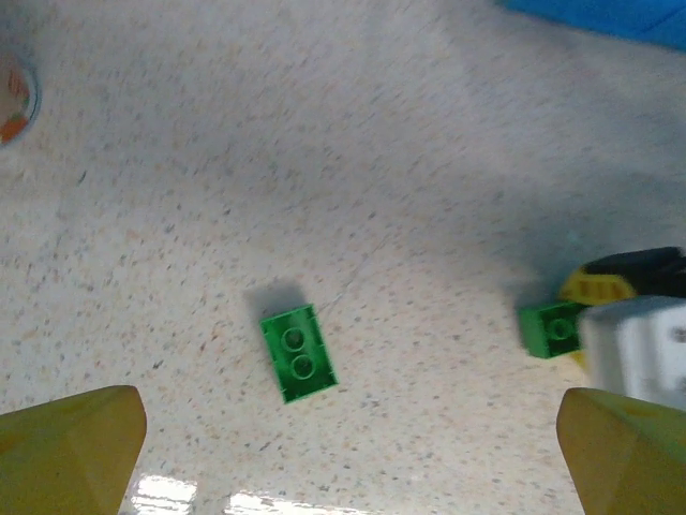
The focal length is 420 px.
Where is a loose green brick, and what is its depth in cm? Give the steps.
Pixel: (298, 352)
Edge pixels: (285, 313), (312, 394)
Size in pixels = √((312 - 285)² + (394 - 313)²) = 85 px
Real size ≈ 4.8 cm
Depth = focal length · real size / size in pixels = 420 · 4.8 / 85 = 23.7 cm
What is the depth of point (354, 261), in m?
0.27
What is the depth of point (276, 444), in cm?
24.3
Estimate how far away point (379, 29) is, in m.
0.30
